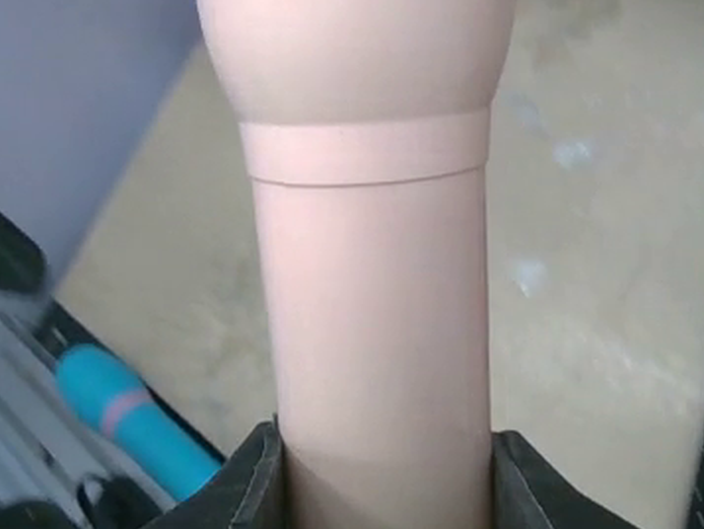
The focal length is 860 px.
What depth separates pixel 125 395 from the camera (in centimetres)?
55.8

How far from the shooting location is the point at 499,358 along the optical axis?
17.32 inches

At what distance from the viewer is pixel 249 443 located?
0.13 meters

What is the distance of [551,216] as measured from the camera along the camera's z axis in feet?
1.46

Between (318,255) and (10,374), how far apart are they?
608 millimetres

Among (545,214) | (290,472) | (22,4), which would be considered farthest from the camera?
(22,4)

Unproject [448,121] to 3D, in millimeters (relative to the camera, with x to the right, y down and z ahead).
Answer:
(12, -18, 106)

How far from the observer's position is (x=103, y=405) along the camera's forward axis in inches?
21.96

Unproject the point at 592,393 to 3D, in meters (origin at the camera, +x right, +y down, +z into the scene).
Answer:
(0.116, 0.062, 0.407)

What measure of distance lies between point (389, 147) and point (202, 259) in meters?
0.49

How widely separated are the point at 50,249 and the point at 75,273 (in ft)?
0.13

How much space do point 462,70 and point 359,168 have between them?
17 millimetres

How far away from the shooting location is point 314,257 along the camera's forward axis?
0.11m

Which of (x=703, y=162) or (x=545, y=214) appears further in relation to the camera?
(x=545, y=214)

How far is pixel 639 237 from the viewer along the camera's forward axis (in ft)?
1.36

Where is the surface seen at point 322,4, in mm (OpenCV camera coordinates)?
(-3, -29, 96)

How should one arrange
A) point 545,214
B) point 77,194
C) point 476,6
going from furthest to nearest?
point 77,194 > point 545,214 > point 476,6

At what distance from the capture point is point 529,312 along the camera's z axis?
438 mm

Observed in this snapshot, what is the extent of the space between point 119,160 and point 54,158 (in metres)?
0.05

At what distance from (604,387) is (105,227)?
1.319ft

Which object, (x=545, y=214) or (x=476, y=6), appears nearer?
(x=476, y=6)

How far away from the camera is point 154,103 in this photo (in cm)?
68.3
